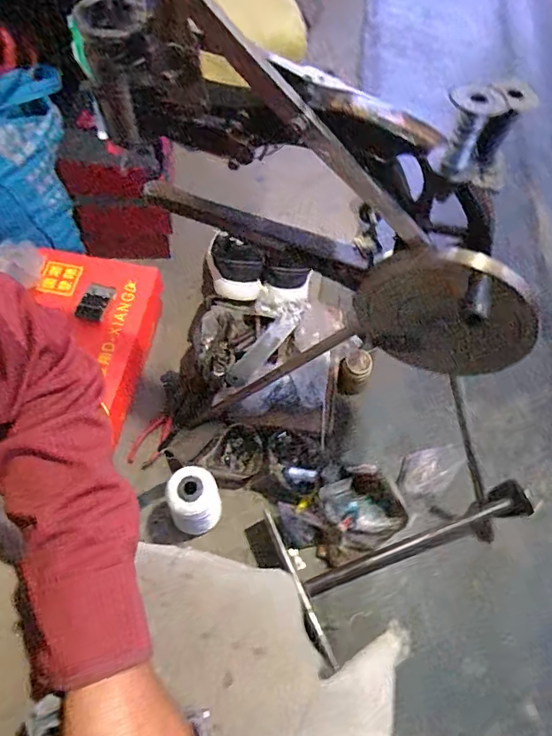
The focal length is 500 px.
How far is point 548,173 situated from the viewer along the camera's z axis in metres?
1.13

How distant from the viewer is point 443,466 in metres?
0.78

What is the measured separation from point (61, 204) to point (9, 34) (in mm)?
385

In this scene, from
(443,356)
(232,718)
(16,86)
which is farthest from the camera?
(16,86)

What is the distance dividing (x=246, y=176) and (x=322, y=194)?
177 millimetres

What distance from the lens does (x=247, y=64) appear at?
385 mm

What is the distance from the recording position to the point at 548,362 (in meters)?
0.92

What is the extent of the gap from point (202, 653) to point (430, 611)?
54.8cm

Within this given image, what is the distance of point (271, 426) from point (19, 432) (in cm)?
50.6

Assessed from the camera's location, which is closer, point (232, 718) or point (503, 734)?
point (232, 718)

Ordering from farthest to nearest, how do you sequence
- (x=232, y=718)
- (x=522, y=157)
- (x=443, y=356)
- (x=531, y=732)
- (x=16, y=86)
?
(x=522, y=157) → (x=16, y=86) → (x=531, y=732) → (x=443, y=356) → (x=232, y=718)

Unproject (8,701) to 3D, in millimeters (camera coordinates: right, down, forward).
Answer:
(-184, 230, 340)

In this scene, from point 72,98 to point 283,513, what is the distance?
0.74 meters

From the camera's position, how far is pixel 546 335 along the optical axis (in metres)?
0.92

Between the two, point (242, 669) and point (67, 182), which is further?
point (67, 182)

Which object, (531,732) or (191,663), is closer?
(191,663)

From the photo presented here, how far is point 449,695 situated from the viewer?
72.2 centimetres

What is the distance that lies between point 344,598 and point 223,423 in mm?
338

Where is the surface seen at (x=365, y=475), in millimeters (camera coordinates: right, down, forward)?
(138, 165, 760)

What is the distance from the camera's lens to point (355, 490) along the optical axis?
2.515 feet

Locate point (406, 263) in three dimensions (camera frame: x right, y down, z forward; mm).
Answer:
(118, -94, 446)

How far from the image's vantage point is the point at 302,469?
2.486ft

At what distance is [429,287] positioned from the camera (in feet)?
1.48
